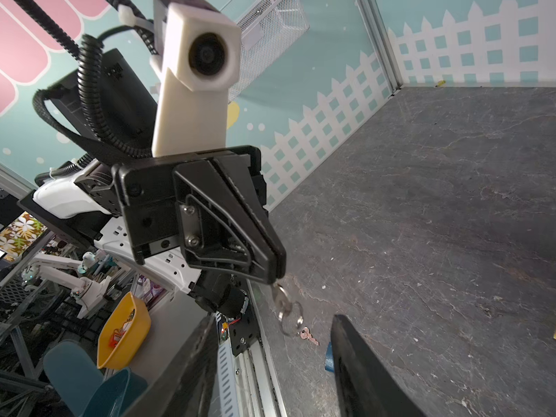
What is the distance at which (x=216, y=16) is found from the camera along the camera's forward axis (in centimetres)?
11.3

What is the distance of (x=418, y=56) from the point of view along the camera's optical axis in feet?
2.190

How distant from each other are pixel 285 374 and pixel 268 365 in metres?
0.042

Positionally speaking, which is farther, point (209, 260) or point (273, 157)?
point (273, 157)

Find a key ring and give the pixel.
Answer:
(292,320)

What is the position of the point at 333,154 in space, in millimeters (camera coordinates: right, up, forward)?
(176, 161, 740)

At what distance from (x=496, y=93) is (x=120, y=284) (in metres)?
1.510

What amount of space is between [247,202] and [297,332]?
1.279 feet

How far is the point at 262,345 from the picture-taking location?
476 millimetres

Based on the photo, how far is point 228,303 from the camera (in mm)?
506

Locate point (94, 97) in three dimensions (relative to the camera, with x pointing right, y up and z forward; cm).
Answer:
(-11.6, 6.6, 14.3)

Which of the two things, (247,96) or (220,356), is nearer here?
(220,356)

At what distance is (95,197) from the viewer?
250 millimetres

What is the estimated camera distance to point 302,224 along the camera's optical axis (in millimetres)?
626

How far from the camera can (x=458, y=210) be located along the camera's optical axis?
402mm

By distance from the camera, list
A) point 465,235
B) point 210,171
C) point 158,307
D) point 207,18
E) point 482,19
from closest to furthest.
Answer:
point 207,18 < point 210,171 < point 465,235 < point 482,19 < point 158,307

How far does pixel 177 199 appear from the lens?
138 millimetres

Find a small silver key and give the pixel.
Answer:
[280, 293]
